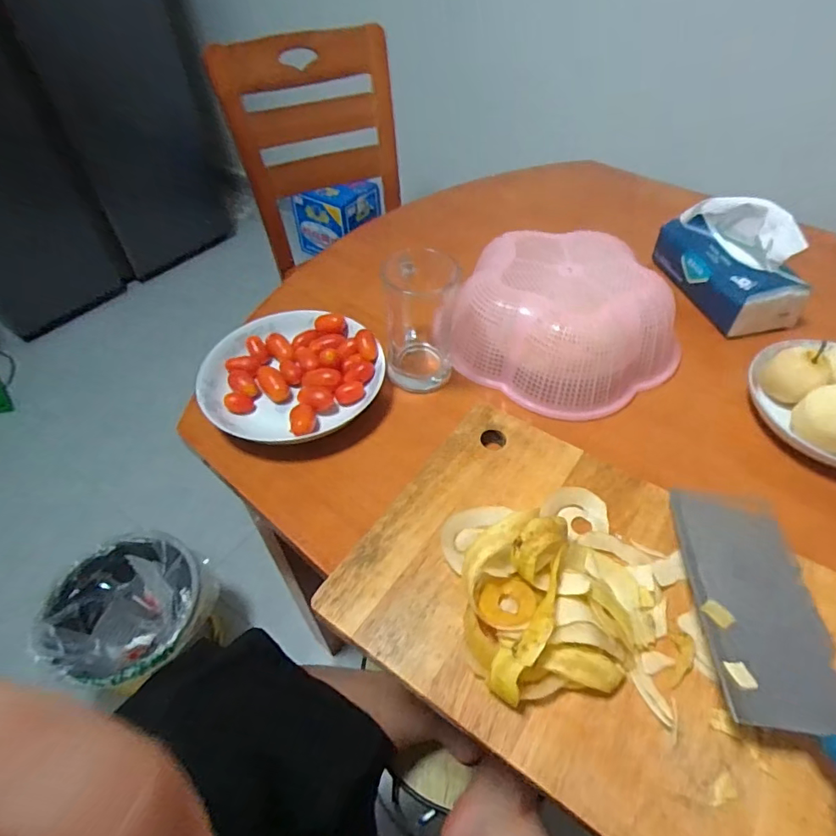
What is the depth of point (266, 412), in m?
0.52
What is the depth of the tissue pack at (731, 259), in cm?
61.3
